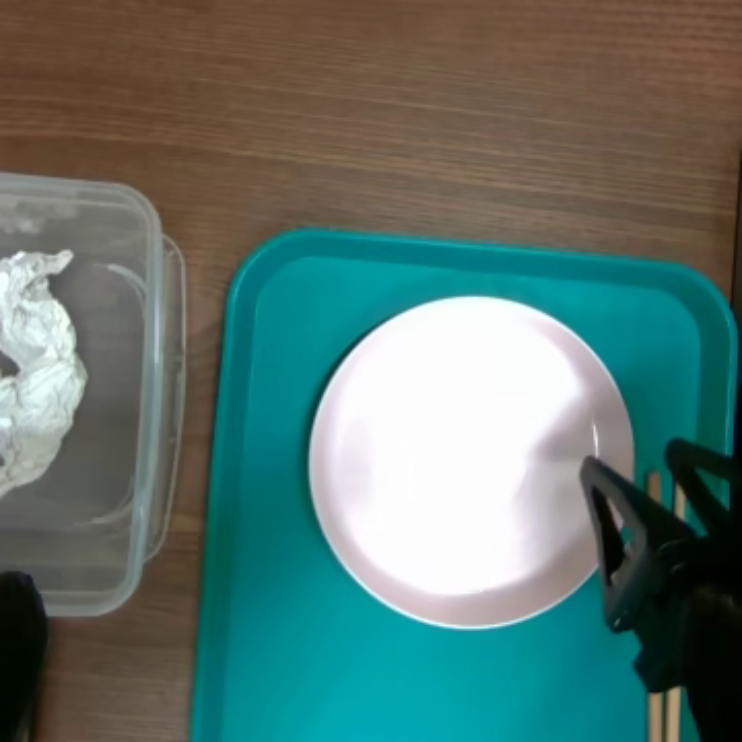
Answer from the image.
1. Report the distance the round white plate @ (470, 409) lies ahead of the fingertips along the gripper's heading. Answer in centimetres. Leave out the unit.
27.4
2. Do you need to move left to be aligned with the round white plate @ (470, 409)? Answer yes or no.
no
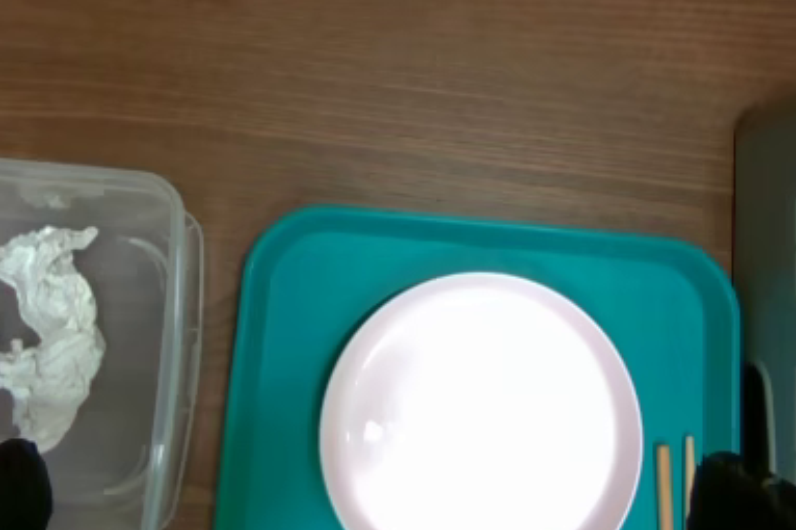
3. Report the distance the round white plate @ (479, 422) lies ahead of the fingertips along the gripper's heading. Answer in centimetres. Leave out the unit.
24.1
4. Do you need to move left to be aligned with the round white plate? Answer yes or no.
no
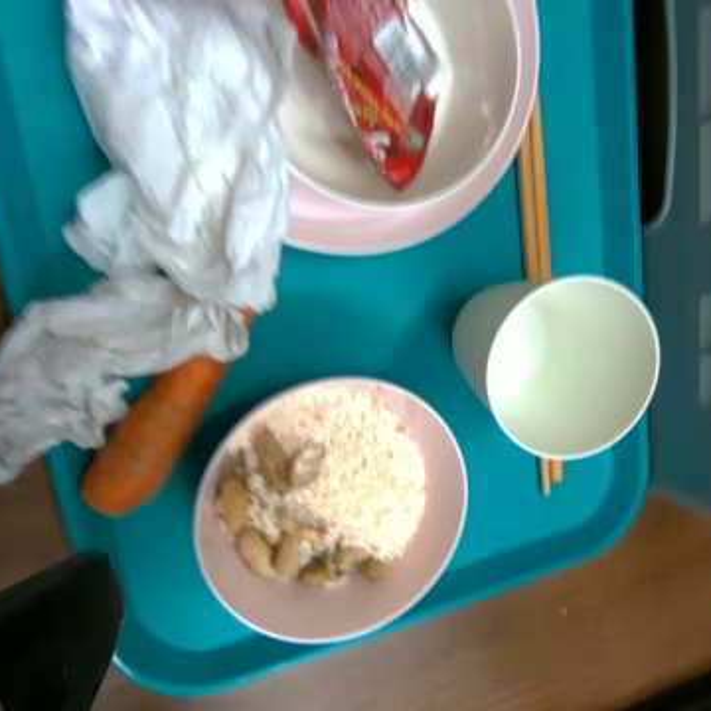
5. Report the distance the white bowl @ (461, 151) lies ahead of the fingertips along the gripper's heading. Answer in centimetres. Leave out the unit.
22.0
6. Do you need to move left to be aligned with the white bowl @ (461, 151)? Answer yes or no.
no
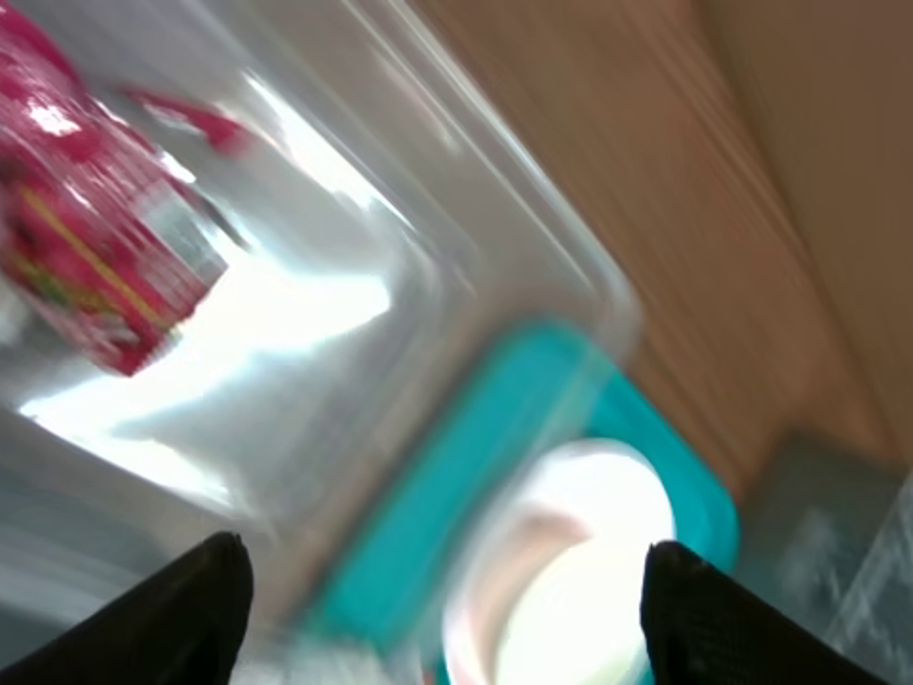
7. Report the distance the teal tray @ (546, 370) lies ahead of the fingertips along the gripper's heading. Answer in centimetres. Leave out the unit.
25.2
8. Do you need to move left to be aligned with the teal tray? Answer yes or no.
no
